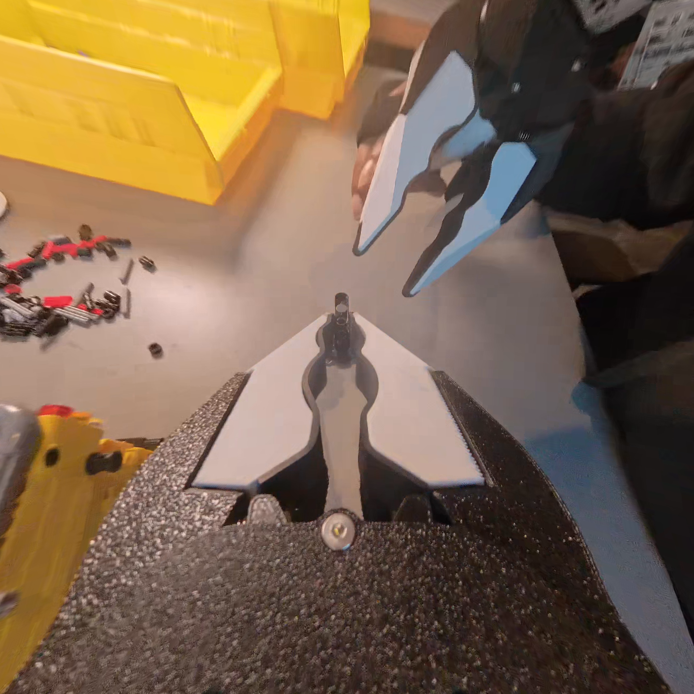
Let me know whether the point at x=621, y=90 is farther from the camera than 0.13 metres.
yep

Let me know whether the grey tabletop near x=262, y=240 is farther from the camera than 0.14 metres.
yep

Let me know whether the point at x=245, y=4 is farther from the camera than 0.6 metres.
nope

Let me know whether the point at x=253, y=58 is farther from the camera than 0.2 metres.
yep

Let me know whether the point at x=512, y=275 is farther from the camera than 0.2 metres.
yep

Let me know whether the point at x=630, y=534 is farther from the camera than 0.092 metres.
yep

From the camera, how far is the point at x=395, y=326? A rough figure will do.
0.25 metres

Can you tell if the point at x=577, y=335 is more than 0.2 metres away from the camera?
yep

